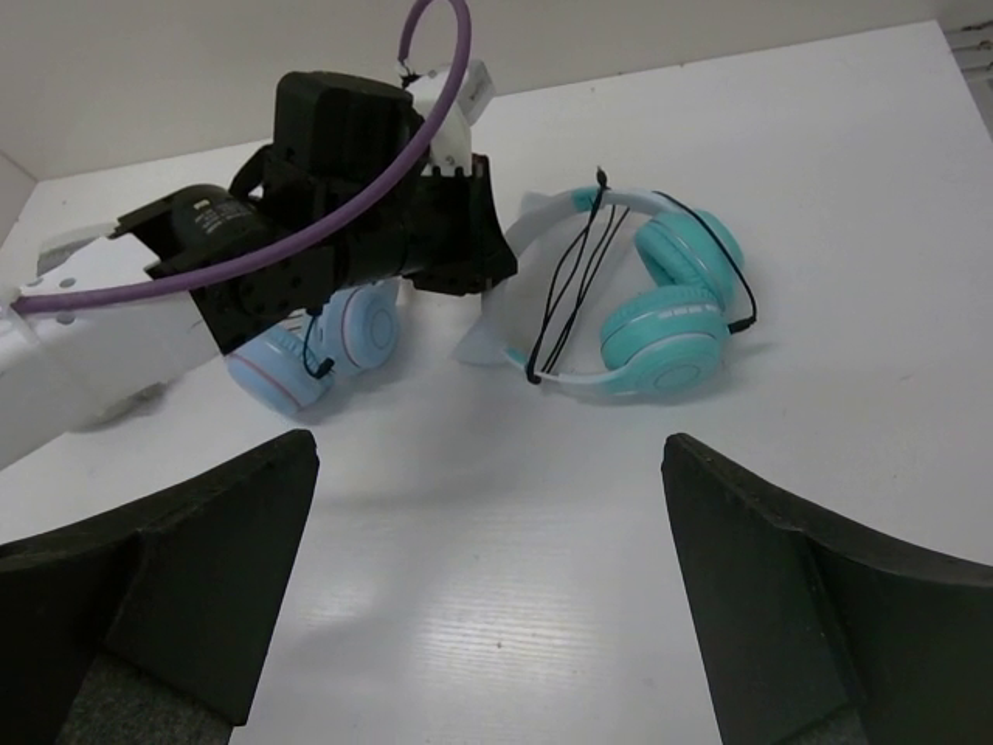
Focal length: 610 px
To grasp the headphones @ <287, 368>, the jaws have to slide left.
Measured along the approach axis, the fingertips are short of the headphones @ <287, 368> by 22.7 centimetres.
